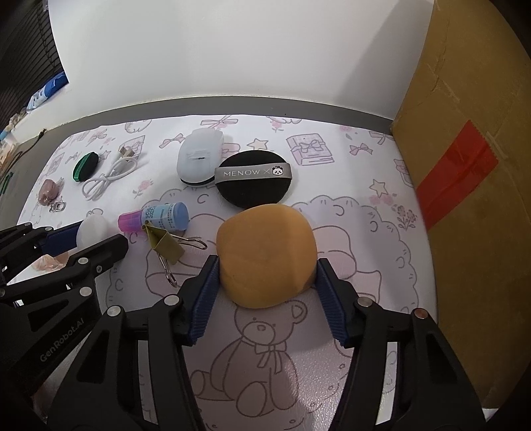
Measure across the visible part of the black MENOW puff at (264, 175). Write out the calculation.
True size ~ 5.6 cm
Endpoints: (216, 186), (291, 170)
Size in the image = sqrt((291 - 216)**2 + (186 - 170)**2) = 77 px
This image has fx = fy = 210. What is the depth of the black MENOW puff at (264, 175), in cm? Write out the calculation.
Depth = focal length * true size / size in the image = 210 * 5.6 / 77 = 15.3 cm
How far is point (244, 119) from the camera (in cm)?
20.4
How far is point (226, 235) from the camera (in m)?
0.119
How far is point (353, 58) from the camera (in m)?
0.168
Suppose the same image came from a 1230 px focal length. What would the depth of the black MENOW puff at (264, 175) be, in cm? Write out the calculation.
Depth = focal length * true size / size in the image = 1230 * 5.6 / 77 = 89.5 cm
